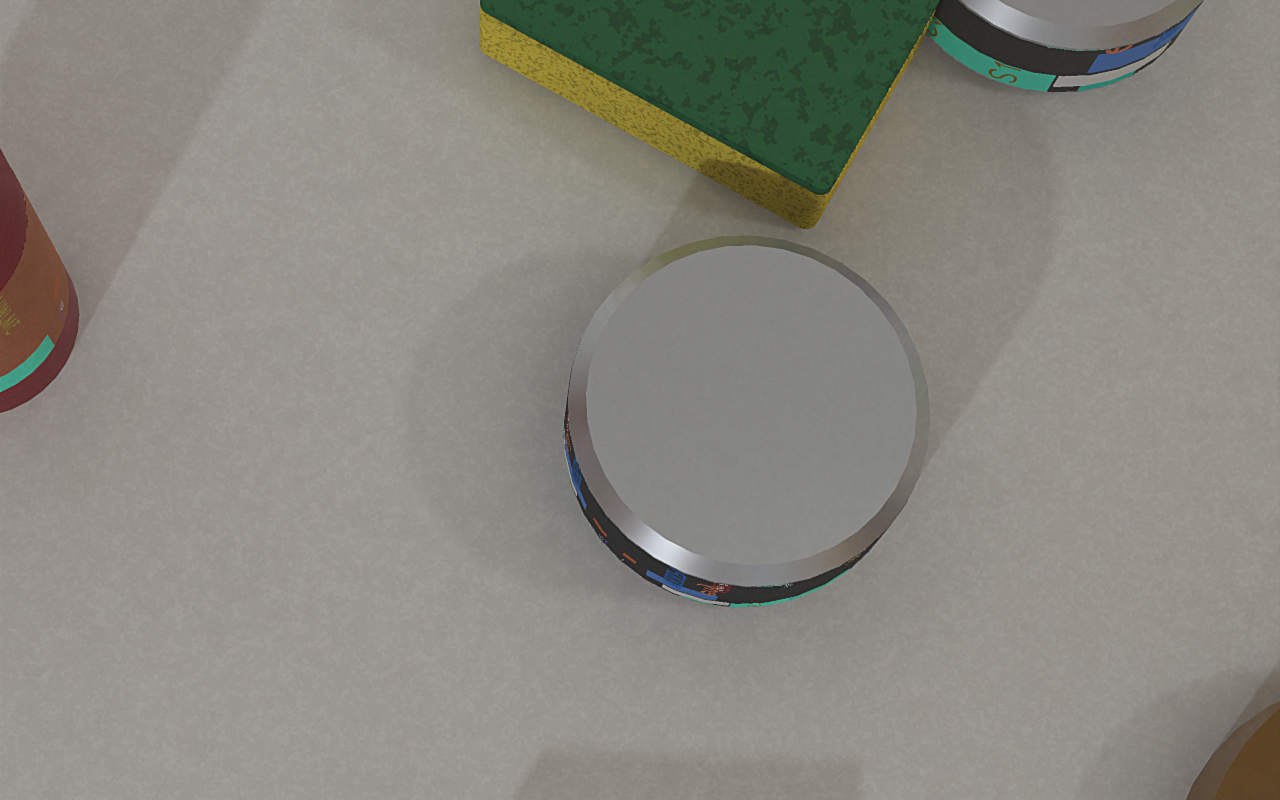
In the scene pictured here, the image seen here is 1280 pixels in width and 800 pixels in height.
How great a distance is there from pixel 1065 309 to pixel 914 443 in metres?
0.074

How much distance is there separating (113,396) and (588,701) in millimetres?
137

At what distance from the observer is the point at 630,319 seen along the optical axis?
508 millimetres

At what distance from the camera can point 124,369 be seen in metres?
0.532

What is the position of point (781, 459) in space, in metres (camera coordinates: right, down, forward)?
(0.033, 0.014, 0.501)

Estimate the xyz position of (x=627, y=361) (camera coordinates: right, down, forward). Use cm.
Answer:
(-0.3, -0.9, 50.5)

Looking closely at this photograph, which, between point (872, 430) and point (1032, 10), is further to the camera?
point (1032, 10)

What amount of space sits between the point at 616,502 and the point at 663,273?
5.6cm

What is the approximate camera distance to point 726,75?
0.531m

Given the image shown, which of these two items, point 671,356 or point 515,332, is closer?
point 671,356

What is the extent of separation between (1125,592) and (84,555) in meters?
0.252

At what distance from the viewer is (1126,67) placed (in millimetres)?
558

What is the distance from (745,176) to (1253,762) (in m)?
0.185

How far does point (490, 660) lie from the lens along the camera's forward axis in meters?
0.519

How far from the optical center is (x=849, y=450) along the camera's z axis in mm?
503

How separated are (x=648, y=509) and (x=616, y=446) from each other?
0.054ft

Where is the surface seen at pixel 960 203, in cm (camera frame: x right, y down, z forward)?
(8.2, -5.0, 56.0)

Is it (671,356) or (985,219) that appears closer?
(671,356)

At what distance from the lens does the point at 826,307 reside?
512 mm

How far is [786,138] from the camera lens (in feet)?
1.731

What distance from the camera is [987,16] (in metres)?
0.540
